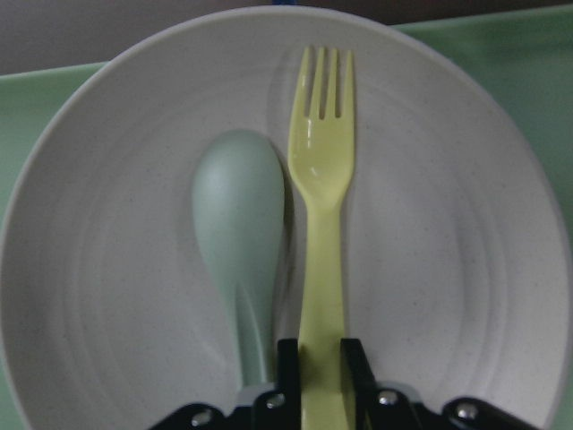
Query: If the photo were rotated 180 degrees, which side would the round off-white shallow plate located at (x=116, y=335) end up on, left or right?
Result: right
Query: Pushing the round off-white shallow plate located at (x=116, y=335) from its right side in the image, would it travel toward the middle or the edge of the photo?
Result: the edge
